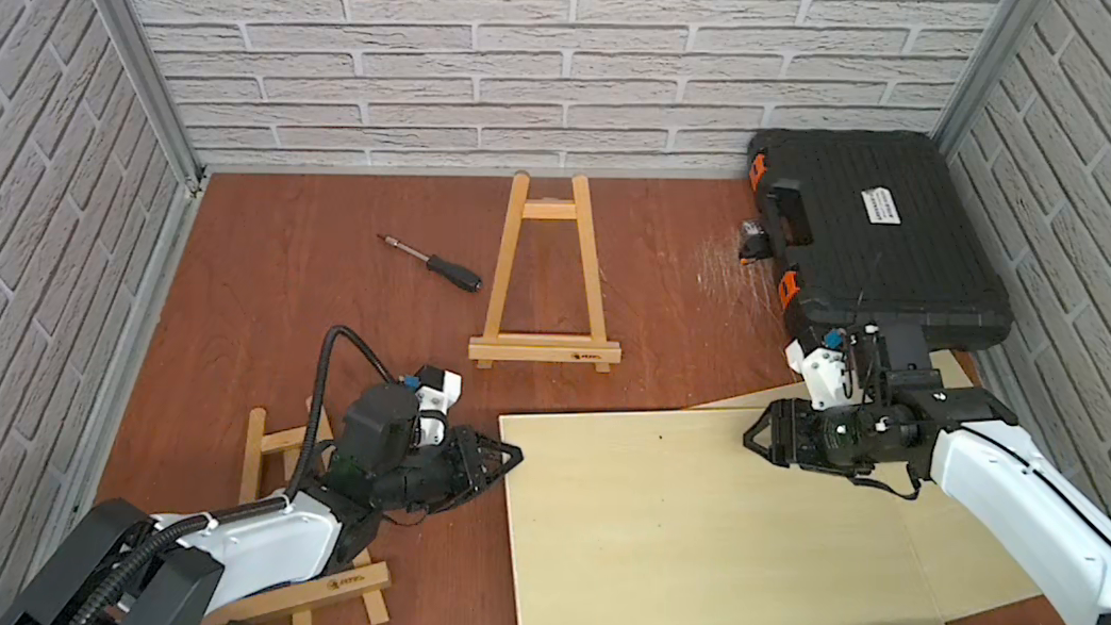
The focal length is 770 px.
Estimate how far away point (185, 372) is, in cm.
100.7
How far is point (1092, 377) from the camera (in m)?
0.907
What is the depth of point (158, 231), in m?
1.185
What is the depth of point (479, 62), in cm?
111.6
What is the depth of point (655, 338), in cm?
103.8
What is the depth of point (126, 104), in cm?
108.4
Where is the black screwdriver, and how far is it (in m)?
(461, 277), 1.090 m
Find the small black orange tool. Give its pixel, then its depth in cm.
(755, 245), 113.1 cm
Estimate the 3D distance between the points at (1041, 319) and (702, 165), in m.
0.518
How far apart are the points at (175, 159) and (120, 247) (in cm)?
20.6
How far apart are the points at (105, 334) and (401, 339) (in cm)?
40.1
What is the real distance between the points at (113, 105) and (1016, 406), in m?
1.286
